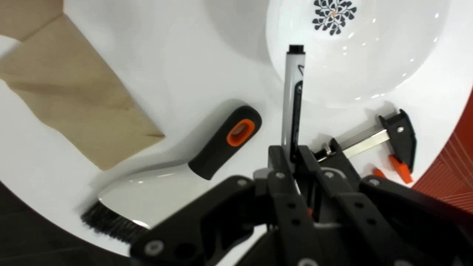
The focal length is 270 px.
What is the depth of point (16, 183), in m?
0.349
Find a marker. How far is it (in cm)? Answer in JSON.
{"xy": [293, 92], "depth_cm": 15.5}
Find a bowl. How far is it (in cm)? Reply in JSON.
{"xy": [369, 62], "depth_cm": 28.6}
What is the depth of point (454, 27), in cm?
29.1
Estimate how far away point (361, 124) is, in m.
0.352
